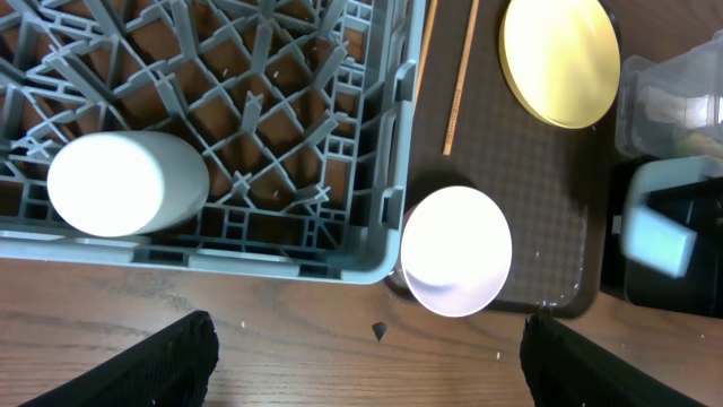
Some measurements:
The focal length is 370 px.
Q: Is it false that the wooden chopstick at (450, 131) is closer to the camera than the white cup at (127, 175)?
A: yes
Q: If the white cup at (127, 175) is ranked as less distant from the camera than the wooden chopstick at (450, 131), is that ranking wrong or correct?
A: correct
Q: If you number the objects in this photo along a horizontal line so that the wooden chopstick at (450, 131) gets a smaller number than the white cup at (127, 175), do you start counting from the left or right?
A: right
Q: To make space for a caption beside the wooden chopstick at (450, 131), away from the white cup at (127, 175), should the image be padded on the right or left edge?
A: right
